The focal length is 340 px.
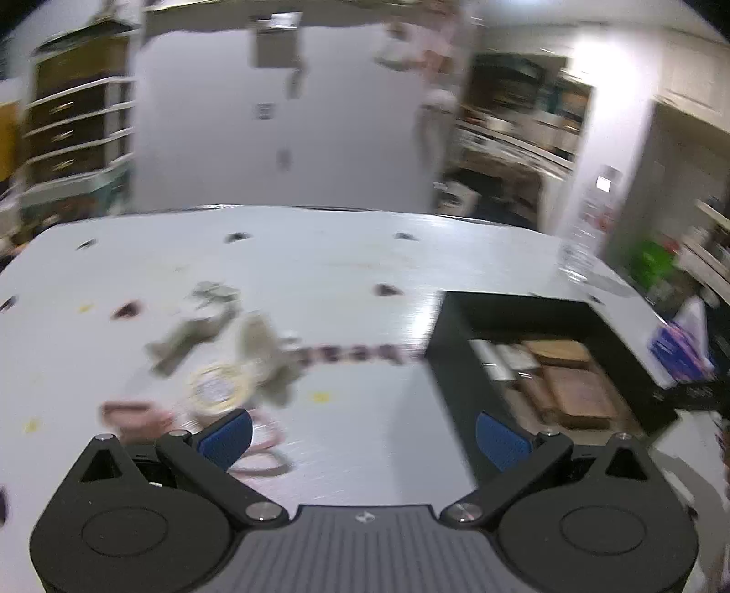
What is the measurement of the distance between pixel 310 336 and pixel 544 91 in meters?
3.18

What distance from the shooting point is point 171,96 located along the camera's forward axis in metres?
0.76

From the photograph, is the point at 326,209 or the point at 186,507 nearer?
the point at 186,507

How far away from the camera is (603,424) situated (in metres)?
0.26

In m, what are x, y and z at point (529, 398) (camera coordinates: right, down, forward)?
(0.149, 0.059, 0.279)

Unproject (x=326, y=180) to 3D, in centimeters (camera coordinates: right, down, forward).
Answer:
(-13.1, -52.9, 109.5)

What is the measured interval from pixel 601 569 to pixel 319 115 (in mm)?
1190

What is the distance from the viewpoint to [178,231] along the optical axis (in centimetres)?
42.6

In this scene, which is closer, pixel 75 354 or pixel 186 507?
pixel 186 507

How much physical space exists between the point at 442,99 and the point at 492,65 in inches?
85.01

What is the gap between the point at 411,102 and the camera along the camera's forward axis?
0.96m

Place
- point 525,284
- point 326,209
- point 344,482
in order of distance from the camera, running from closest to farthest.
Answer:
point 344,482
point 525,284
point 326,209

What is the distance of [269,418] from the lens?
0.761ft

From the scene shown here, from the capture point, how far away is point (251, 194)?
105.8cm

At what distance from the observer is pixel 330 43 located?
774 millimetres

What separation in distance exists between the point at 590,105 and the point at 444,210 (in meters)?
1.52

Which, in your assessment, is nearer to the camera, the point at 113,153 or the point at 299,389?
the point at 299,389

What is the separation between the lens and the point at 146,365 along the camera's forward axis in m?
0.24

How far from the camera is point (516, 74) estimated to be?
2.08 metres

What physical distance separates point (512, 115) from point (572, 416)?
3.37 metres

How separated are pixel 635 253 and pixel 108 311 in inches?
90.48

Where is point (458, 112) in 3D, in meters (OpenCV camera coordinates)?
(0.341, -0.797, 1.010)

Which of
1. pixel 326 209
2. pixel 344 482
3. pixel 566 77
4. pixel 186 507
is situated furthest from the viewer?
pixel 566 77
